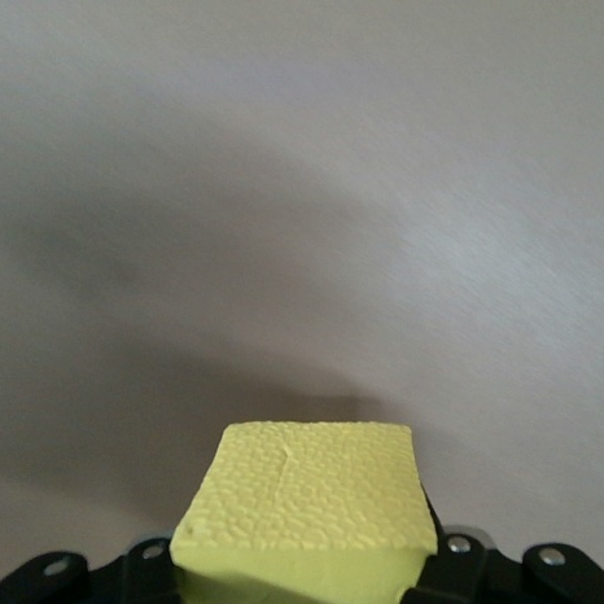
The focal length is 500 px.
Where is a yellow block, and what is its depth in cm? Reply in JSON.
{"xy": [305, 525], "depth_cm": 11.4}
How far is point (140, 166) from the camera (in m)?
0.17
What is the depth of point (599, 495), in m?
0.20
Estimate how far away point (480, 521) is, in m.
0.19
